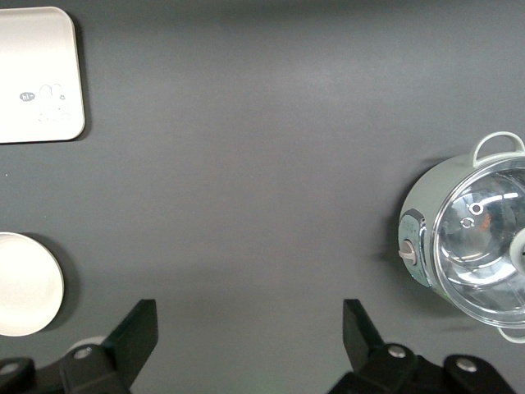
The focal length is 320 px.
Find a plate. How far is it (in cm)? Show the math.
Pixel: (25, 283)
Endpoints: (31, 238), (31, 333)
Size in pixels = 333 - 238 = 95 px
Real size ≈ 18.6 cm
Depth = focal length * real size / size in pixels = 320 * 18.6 / 95 = 62.7 cm
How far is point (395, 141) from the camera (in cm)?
55.5
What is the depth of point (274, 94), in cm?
55.1
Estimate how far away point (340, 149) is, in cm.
55.9
